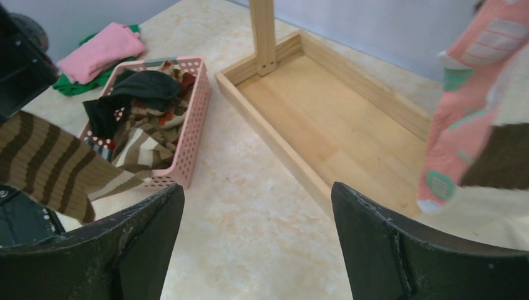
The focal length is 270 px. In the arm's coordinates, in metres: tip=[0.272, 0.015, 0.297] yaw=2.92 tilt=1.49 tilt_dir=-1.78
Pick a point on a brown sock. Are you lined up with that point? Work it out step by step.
Brown sock: at (52, 167)
Spot straight below the gripper: (283, 284)
Gap right in the image ≈ -0.196 m
Gap up in the image ≈ 0.059 m
Image right, in the arm's axes = (cos(yaw), sin(yaw)) = (cos(2.92), sin(2.92)) = (-0.976, 0.220)
Image up, in the arm's axes = (-sin(yaw), cos(yaw)) = (-0.220, -0.976)
Move = gap right × image right + gap up × image up = -0.196 × (-0.976, 0.220) + 0.059 × (-0.220, -0.976) = (0.178, -0.101) m
New position = tip + move = (0.272, 0.015) + (0.178, -0.101) = (0.450, -0.086) m
Distance to move = √(0.178² + (-0.101)²) = 0.205 m
Lined up (within 0.02 m)? 0.205 ≥ 0.02, so no
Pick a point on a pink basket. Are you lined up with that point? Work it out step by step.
Pink basket: at (177, 174)
Spot straight below the gripper: (283, 284)
Gap right in the image ≈ -0.165 m
Gap up in the image ≈ 0.156 m
Image right, in the arm's axes = (cos(yaw), sin(yaw)) = (cos(2.92), sin(2.92)) = (-0.976, 0.220)
Image up, in the arm's axes = (-sin(yaw), cos(yaw)) = (-0.220, -0.976)
Move = gap right × image right + gap up × image up = -0.165 × (-0.976, 0.220) + 0.156 × (-0.220, -0.976) = (0.127, -0.189) m
New position = tip + move = (0.272, 0.015) + (0.127, -0.189) = (0.399, -0.174) m
Distance to move = √(0.127² + (-0.189)²) = 0.228 m
Lined up (within 0.02 m)? 0.228 ≥ 0.02, so no
